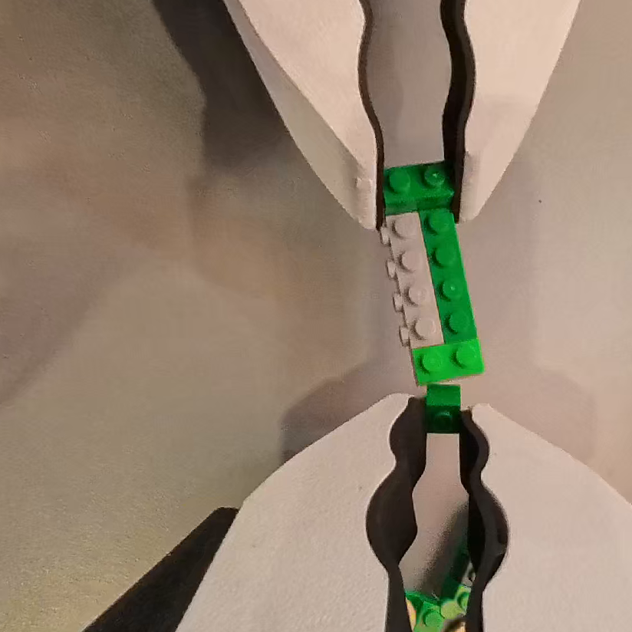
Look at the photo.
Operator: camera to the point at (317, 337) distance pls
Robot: It's about 18.9 centimetres away.
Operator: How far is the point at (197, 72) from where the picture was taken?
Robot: The camera is 20.1 centimetres from the point at (197, 72).
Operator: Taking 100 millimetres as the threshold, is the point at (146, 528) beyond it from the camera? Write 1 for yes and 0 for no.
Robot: 1
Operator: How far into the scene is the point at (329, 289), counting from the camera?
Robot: It's roughly 19.2 centimetres from the lens.
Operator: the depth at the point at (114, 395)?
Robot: Close to 18.2 centimetres.
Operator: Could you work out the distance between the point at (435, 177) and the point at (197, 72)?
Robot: Looks like 8.6 centimetres.
